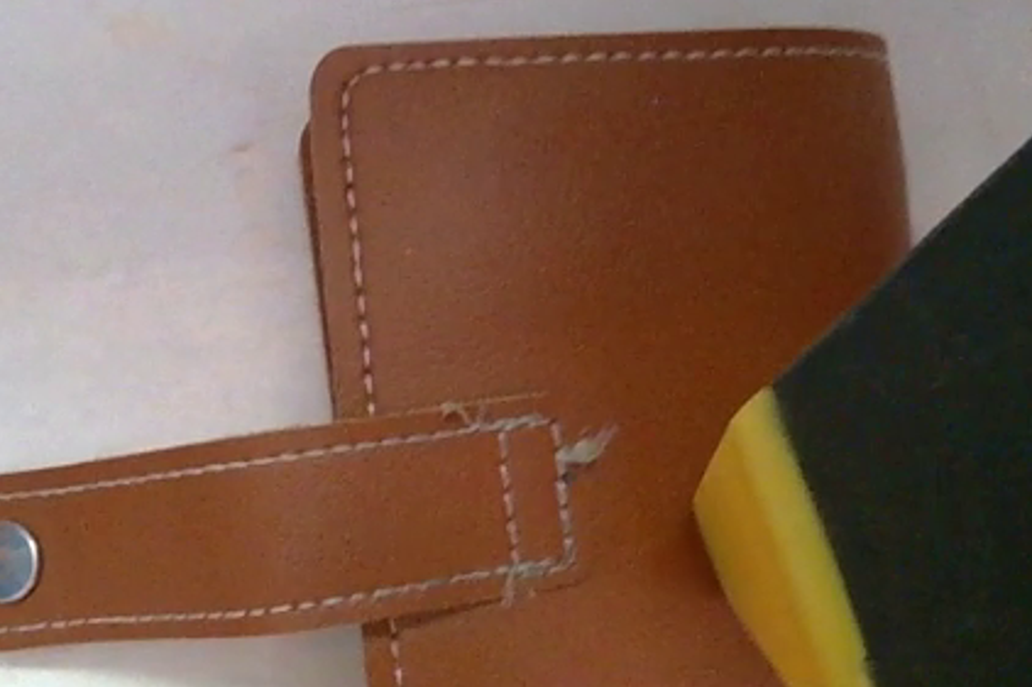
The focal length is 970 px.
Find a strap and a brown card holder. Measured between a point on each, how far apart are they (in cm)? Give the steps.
Strap: pixel (436, 509), depth ≈ 10.6 cm
Brown card holder: pixel (583, 240), depth ≈ 11.0 cm
Gap across the image ≈ 3.5 cm
Depth gap = 11.0 − 10.6 = 0.4 cm
Distance = √(gap across the image² + depth gap²) = √(3.5² + 0.4²) = 3.5 cm
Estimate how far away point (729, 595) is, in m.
0.107
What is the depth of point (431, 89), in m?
0.108
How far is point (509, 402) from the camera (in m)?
0.108
